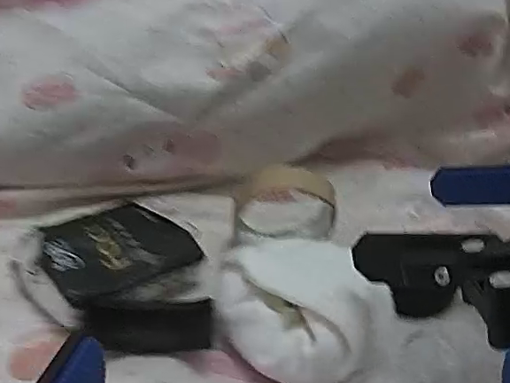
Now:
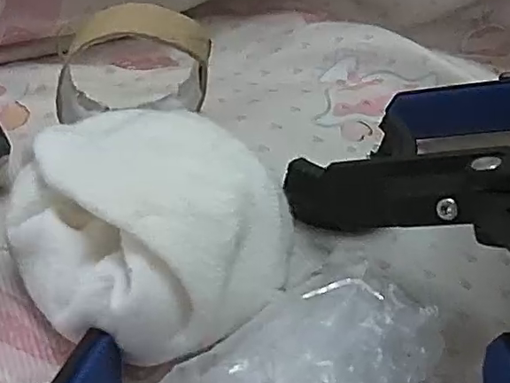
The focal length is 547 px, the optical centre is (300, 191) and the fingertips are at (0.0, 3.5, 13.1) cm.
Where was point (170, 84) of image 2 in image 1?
[298, 216]
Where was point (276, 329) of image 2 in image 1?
[395, 360]
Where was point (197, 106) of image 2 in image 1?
[325, 234]
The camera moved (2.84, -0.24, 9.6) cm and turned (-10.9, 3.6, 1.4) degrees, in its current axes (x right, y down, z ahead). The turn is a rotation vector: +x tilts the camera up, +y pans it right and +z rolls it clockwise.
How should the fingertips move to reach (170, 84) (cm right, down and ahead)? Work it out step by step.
Match in image 1: (298, 216)
Lens distortion: small
Corrected for the turn = (298, 216) rotated by (10.9, -3.6, -1.4) degrees = (263, 112)
Shift in x = 263 - 170 = 93 px
Pixels from centre = 263 - 300 = -37 px
Depth = (focal length * move right - pixels from centre * move ahead) / shift = (547 * 2.84 - (-37) * 9.6) / 93 = (1553.48 - (-355.2)) / 93 = 1908.68 / 93 = 20.5 cm
Right of the camera ~ -5.0 cm
Down from the camera ~ -4.1 cm
Offset = (right, down, depth) - fingertips = (-5.0, -4.1, 20.5) - (0.0, 3.5, 13.1) = (-5.0, -7.6, 7.4) cm
Is that point where the fingertips would close? no
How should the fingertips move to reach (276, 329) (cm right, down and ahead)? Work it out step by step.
Match in image 1: (395, 360)
Lens distortion: too large to triangulate
Estimated depth ~ 10.2 cm
Right of the camera = (x - centre x) * depth / focal length = (276 - 300) * 10.2 / 547 = -0.4 cm
Down from the camera = (y - centre y) * depth / focal length = (329 - 191) * 10.2 / 547 = 2.6 cm
Offset = (right, down, depth) - fingertips = (-0.4, 2.6, 10.2) - (0.0, 3.5, 13.1) = (-0.4, -0.9, -2.9) cm
Is that point where the fingertips would close? maybe
